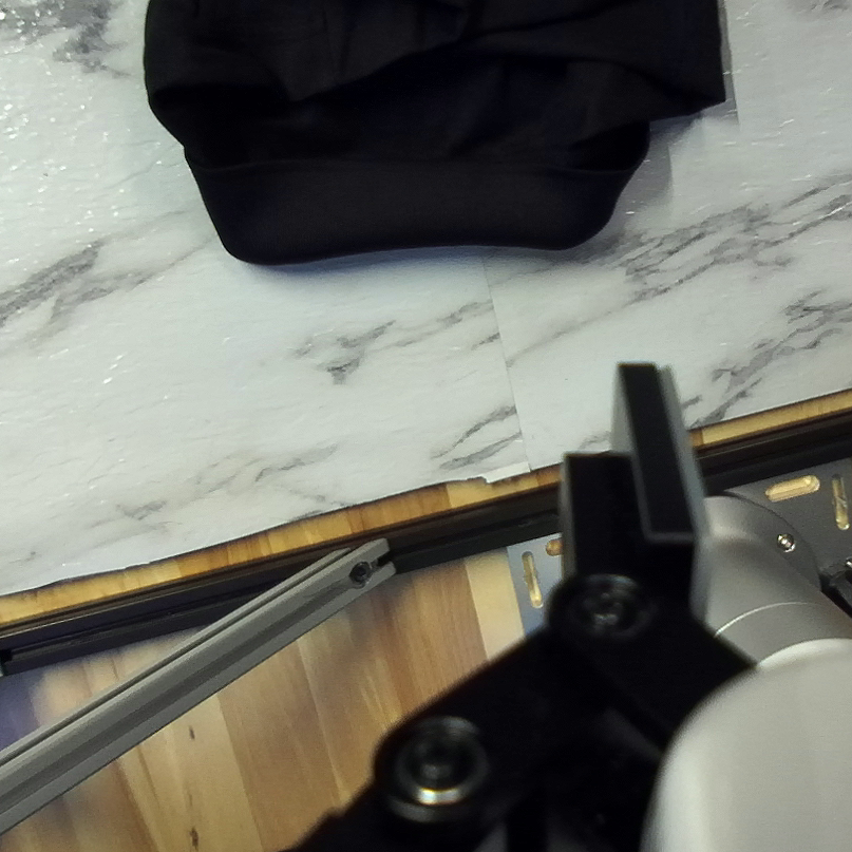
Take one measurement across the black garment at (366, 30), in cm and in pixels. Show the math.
True size ≈ 25.1 cm
Edge pixels: (146, 43), (716, 11)
Size in the image = √((716 - 146)² + (43 - 11)²) = 571 px
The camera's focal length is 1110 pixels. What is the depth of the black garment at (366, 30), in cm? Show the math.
Depth = focal length × true size / size in the image = 1110 × 25.1 / 571 = 48.8 cm
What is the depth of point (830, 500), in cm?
58.6
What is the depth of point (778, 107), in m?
0.539
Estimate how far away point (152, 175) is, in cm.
50.0
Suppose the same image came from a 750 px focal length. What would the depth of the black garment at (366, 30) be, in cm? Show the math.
Depth = focal length × true size / size in the image = 750 × 25.1 / 571 = 33.0 cm
